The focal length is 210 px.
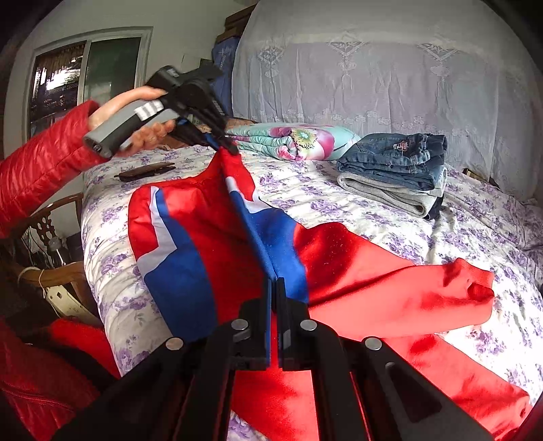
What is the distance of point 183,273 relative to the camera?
17.6cm

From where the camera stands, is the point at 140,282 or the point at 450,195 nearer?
the point at 140,282

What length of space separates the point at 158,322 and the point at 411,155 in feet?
1.606

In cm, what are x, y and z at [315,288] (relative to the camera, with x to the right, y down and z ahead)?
(3.0, 4.1, 14.3)

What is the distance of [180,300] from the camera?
0.147 m

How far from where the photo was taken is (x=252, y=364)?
0.064 metres

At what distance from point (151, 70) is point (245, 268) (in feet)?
6.403

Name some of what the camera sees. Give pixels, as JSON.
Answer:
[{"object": "pants", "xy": [356, 271]}, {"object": "wooden chair", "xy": [51, 237]}]

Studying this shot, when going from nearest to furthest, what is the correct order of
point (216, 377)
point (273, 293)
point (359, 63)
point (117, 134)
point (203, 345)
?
1. point (216, 377)
2. point (203, 345)
3. point (273, 293)
4. point (117, 134)
5. point (359, 63)

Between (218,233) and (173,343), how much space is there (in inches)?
7.02

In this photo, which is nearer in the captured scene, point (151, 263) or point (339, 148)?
point (151, 263)

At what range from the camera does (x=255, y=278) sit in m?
0.174

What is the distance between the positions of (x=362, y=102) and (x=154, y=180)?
879 mm

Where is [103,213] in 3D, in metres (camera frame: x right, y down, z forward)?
(-0.291, -0.030, 0.271)

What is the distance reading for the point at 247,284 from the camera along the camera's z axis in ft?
0.554

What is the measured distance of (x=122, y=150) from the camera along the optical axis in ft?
0.585

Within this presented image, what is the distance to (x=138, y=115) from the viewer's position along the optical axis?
0.178 metres

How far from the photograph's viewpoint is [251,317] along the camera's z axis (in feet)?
0.277
